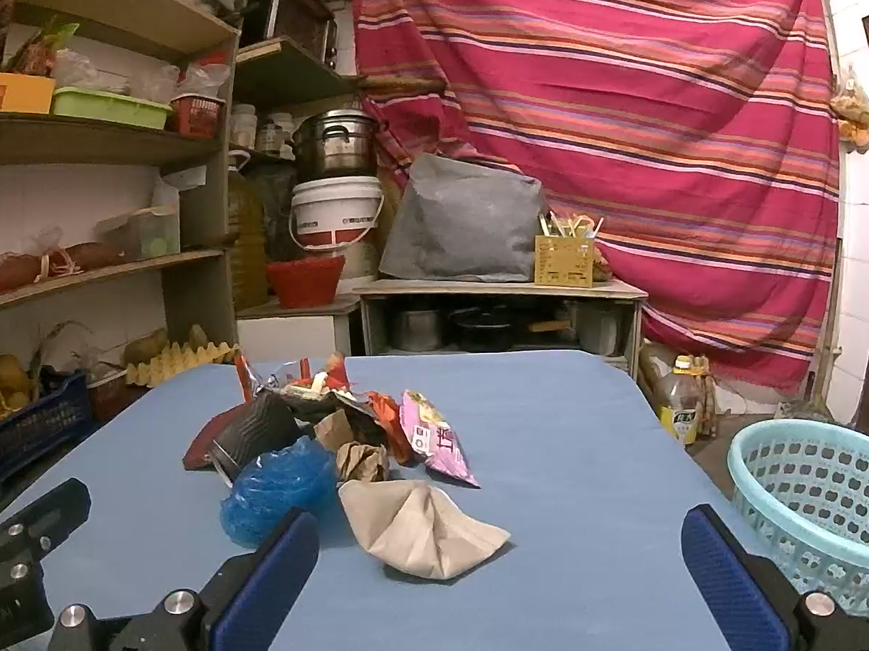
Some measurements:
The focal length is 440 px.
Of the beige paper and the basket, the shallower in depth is the beige paper.
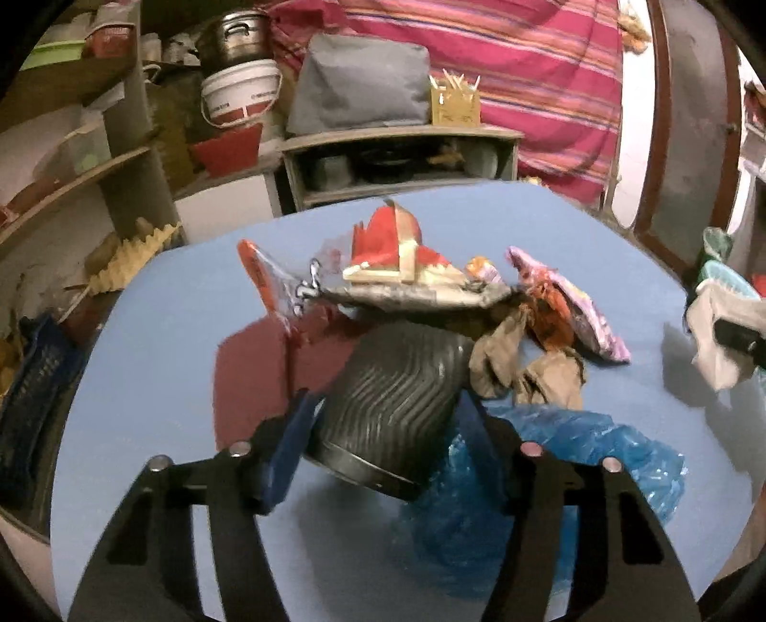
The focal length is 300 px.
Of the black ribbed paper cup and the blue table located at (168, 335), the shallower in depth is the black ribbed paper cup.
